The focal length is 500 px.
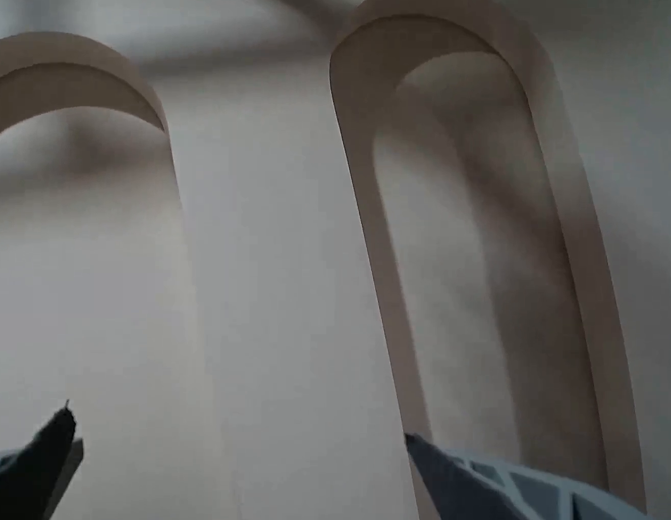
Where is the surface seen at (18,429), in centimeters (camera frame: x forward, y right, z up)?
(130.2, -94.9, -50.6)

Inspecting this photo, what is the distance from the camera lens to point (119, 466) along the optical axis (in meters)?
1.357

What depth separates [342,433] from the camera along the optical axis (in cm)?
134.9

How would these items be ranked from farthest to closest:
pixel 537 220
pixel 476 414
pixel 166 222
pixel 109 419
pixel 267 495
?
pixel 537 220, pixel 476 414, pixel 166 222, pixel 109 419, pixel 267 495

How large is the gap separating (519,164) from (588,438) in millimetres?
997

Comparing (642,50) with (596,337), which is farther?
(642,50)

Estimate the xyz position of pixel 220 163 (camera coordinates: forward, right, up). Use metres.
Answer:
(1.398, -0.319, 0.279)

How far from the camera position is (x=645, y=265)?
168.2 centimetres

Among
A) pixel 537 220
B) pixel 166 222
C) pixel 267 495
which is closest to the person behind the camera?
pixel 267 495

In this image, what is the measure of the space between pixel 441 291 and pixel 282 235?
60.5 cm

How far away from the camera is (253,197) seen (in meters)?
1.404

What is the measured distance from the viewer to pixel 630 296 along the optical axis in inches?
64.76

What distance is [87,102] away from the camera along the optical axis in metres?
1.514

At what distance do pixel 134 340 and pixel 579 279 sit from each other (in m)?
1.508

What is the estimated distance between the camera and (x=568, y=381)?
176.0cm

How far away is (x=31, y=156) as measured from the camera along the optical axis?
4.737ft

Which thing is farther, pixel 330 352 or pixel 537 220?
pixel 537 220

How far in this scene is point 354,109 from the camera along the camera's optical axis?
5.700 feet

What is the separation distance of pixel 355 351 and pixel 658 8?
6.060 ft

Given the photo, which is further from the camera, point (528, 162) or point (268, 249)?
point (528, 162)

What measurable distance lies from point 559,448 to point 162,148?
1677 mm

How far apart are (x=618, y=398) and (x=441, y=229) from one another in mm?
811

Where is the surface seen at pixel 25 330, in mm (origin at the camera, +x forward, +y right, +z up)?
(1355, -936, -206)
